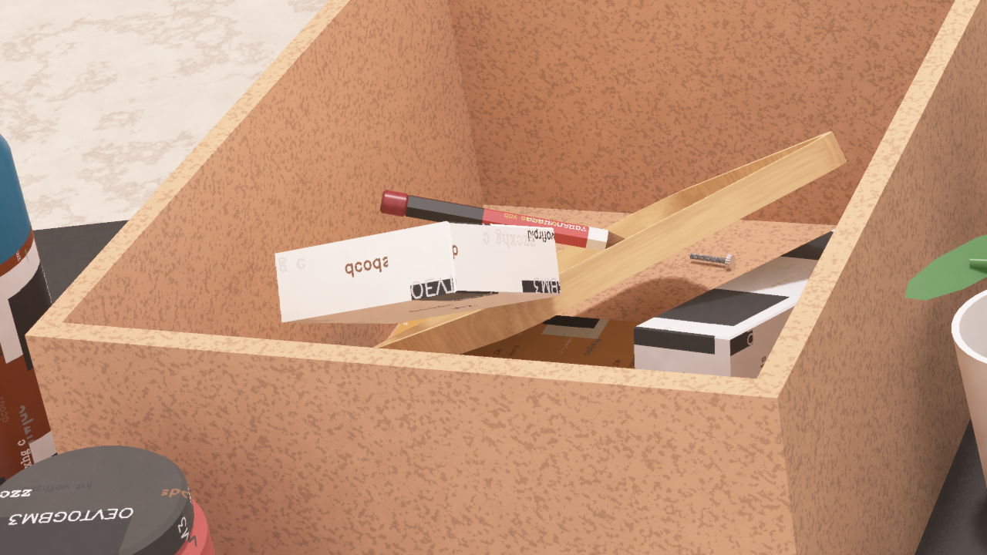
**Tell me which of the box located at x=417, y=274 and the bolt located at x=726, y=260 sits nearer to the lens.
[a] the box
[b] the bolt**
[a] the box

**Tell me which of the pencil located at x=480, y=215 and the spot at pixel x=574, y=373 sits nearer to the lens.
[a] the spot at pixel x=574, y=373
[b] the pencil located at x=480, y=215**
[a] the spot at pixel x=574, y=373

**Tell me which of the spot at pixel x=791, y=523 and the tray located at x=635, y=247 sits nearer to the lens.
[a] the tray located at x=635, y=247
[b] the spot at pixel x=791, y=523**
[b] the spot at pixel x=791, y=523

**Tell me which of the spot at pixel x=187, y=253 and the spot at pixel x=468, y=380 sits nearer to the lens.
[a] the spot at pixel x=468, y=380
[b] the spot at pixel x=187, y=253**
[a] the spot at pixel x=468, y=380

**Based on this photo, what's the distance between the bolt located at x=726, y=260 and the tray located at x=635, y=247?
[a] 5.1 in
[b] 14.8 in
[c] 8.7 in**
[c] 8.7 in

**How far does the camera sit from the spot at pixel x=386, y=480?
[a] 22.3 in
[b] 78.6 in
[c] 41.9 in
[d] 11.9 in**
[c] 41.9 in

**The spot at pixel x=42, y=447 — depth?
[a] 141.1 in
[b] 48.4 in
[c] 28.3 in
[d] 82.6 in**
[b] 48.4 in

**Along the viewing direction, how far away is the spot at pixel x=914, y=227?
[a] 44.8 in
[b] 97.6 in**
[a] 44.8 in

